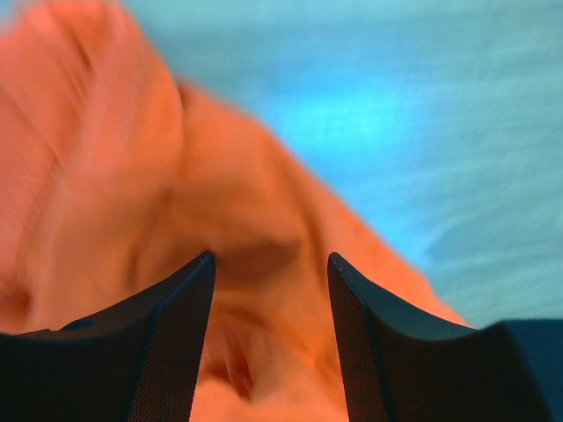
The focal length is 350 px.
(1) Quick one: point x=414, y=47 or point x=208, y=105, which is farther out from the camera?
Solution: Point x=414, y=47 is the farther one.
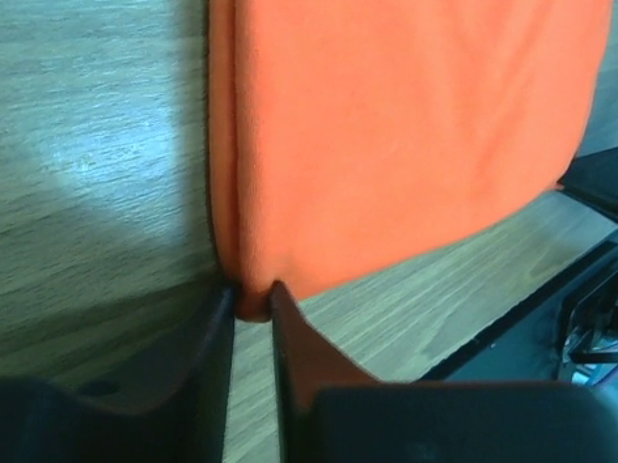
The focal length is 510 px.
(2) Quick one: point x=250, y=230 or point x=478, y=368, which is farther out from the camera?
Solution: Point x=478, y=368 is the farther one.
